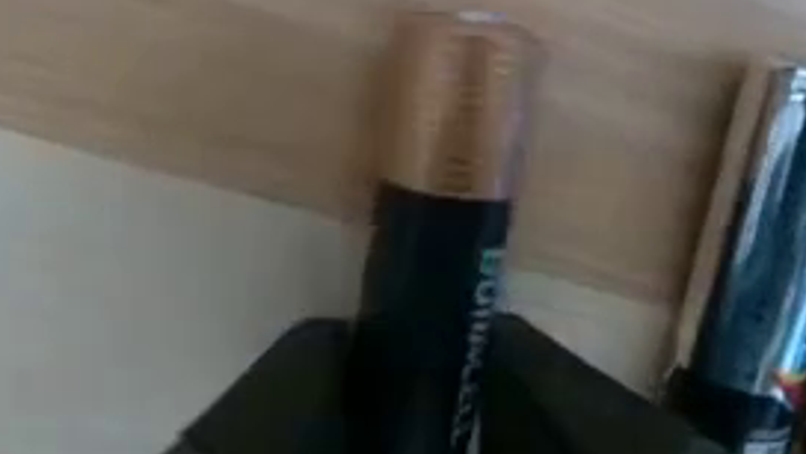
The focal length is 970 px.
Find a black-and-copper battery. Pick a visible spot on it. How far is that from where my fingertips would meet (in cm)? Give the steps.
Where the fingertips would meet: at (396, 362), depth ≈ 10.9 cm
Black-and-copper battery: at (460, 66), depth ≈ 8.9 cm
Forward = object depth - fingertip depth = 8.9 - 10.9 = -2.0 cm
Right of the fingertips ≈ 0.4 cm
Down from the fingertips ≈ -3.1 cm
Distance = √(forward² + right² + down²) = √((-2.0)² + 0.4² + (-3.1)²) = 3.7 cm
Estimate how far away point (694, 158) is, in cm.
10.4
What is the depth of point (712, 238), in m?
0.101
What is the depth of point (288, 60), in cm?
9.7
